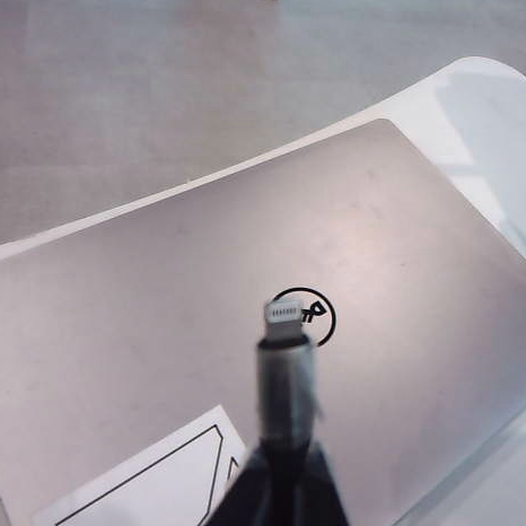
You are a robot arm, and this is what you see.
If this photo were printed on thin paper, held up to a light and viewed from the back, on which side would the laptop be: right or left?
right
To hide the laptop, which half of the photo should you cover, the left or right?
left
